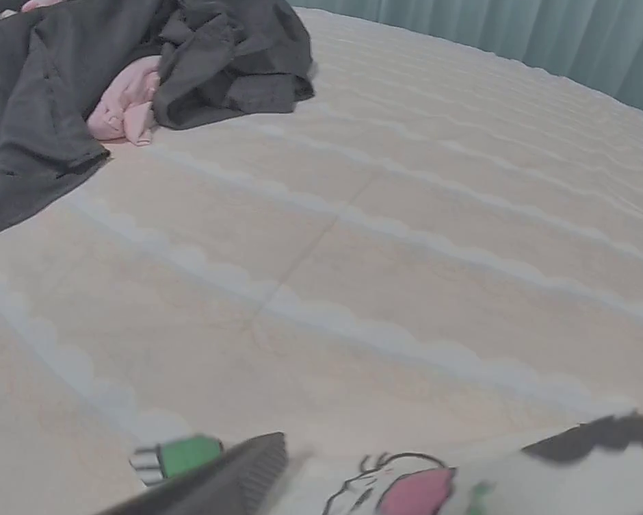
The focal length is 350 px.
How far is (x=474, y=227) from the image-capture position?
216 millimetres

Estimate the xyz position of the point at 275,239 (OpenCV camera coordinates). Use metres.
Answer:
(-0.026, -0.010, 0.205)

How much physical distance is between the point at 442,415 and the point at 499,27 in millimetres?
1394

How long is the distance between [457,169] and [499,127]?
0.16 m

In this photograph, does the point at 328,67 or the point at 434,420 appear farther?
the point at 328,67

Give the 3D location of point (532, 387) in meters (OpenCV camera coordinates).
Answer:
(0.089, 0.058, 0.129)

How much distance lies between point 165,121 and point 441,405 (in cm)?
31.5

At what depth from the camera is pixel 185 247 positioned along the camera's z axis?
0.655ft

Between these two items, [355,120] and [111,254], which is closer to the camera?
[111,254]

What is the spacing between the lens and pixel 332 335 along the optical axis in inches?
6.15

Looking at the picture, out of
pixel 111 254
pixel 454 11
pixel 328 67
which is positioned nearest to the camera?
pixel 111 254

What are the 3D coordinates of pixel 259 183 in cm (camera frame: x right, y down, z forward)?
(-4.4, -5.0, 24.8)

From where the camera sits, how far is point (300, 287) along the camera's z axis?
7.01 inches

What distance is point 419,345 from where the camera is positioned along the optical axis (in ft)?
0.49

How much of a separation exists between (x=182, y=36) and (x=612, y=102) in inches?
38.17

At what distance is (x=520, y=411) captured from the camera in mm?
122

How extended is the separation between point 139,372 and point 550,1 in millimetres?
1454

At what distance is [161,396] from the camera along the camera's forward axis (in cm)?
13.5

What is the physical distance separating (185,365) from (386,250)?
0.12 m

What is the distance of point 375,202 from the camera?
0.23 metres

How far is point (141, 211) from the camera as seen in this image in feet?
0.73

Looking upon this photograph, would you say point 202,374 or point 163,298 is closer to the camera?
point 202,374

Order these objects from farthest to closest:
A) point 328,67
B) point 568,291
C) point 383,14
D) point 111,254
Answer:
1. point 383,14
2. point 328,67
3. point 111,254
4. point 568,291
